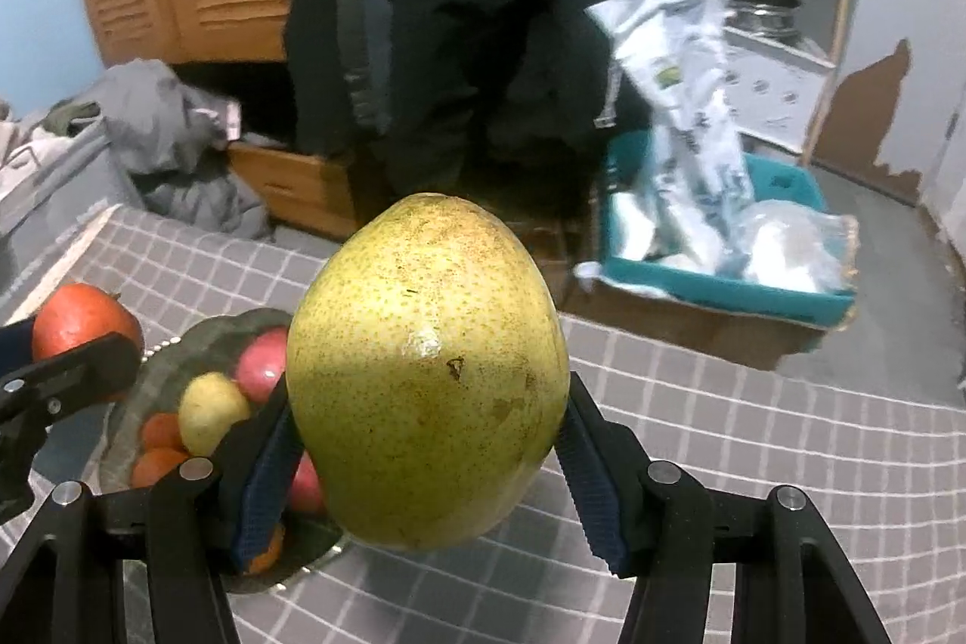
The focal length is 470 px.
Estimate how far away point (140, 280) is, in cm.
47.2
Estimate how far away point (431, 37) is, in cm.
47.0
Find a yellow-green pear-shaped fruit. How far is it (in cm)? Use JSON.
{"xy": [425, 358], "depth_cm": 7.6}
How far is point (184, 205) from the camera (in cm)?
84.3
